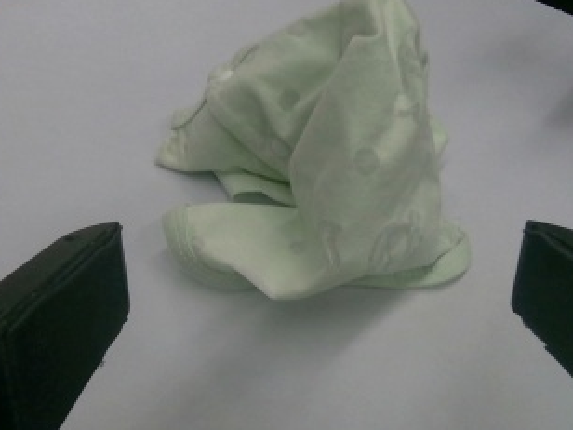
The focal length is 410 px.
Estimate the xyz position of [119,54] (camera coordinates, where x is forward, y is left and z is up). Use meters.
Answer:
(0.264, 0.111, 0.107)

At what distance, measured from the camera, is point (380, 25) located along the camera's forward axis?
4.97 inches

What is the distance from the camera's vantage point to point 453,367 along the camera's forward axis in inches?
6.38

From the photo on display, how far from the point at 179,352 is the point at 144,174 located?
9.6 cm

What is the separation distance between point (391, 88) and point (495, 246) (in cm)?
11.8

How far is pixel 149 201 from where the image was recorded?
194mm

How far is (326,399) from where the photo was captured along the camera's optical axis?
0.149 meters

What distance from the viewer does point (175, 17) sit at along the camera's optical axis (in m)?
0.303

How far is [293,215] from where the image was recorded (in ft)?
0.567

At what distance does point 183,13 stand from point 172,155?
16.0 centimetres

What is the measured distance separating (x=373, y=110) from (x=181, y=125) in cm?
11.4

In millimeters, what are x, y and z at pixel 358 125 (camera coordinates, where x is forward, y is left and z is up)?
(129, -23, 28)

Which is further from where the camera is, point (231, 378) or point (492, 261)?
point (492, 261)

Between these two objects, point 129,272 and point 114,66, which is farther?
point 114,66

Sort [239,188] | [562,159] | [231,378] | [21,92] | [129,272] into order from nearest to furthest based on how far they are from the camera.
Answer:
[231,378]
[129,272]
[239,188]
[21,92]
[562,159]

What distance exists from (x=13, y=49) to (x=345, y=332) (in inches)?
10.58

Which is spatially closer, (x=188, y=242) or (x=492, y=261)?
(x=188, y=242)

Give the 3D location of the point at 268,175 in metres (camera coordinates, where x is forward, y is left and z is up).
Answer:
(0.197, 0.009, 0.019)

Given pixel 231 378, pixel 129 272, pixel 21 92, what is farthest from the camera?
pixel 21 92

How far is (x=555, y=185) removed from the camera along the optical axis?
0.239 meters

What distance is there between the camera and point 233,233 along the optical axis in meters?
0.165

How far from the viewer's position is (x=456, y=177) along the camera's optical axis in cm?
23.2
